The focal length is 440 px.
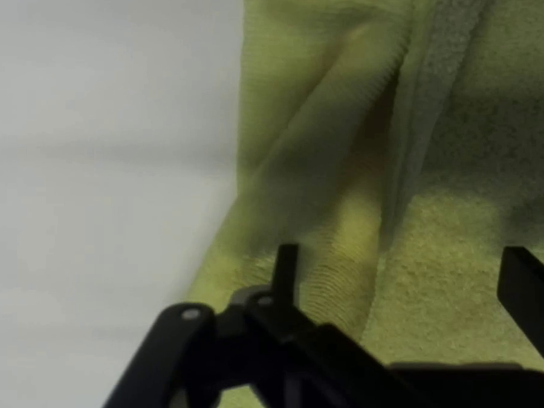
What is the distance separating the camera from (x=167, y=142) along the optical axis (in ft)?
0.594

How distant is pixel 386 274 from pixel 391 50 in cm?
8.9

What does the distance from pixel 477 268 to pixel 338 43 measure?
105 mm

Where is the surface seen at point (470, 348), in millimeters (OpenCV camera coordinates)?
(88, 64, 188)

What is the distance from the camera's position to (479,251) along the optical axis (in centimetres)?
17.1

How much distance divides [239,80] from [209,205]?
0.053 m

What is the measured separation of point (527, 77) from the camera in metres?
0.144

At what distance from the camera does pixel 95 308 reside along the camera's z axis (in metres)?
0.224

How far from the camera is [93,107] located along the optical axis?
181 mm

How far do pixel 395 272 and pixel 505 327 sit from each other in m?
0.054

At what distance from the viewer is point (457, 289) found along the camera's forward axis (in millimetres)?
178

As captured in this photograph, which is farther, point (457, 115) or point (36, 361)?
point (36, 361)

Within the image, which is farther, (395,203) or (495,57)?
(395,203)

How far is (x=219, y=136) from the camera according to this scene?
0.575ft

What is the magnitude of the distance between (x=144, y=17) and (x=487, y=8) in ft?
0.383

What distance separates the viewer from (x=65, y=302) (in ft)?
0.741

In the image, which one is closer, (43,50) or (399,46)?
(399,46)

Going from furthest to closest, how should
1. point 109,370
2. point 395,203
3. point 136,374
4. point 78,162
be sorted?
point 109,370
point 78,162
point 395,203
point 136,374

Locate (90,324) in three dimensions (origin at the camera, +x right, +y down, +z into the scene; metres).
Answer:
(-0.088, 0.059, 0.229)

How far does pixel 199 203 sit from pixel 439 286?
106 mm

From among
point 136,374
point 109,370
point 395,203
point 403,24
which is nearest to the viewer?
point 136,374

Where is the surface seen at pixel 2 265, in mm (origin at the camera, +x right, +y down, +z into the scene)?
(-126, 29, 223)

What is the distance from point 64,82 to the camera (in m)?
0.179
